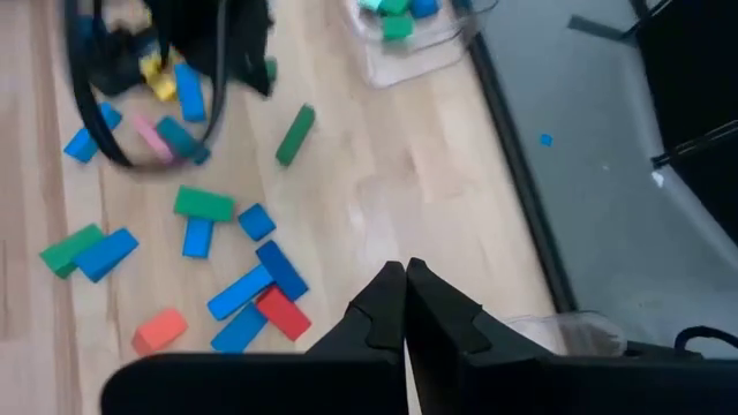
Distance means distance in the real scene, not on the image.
- Report the point-to-point distance between the spot at (x=462, y=75) and the spot at (x=680, y=148).
- 1241 millimetres
- Guess how far the spot at (x=243, y=178) is from the lens.
- 456 millimetres
- How far does the camera sit from the spot at (x=680, y=148)?
- 1285 millimetres
- In this picture, how far from the camera is the spot at (x=438, y=80)?
- 492 millimetres
- Need depth of the spot at (x=443, y=100) from the camera.
- 486 millimetres
- Estimate the camera's range to the spot at (x=301, y=213).
- 449 millimetres
- What's the as-the-crow-flies distance from the spot at (x=438, y=80) to the spot at (x=301, y=213)?
- 251 millimetres
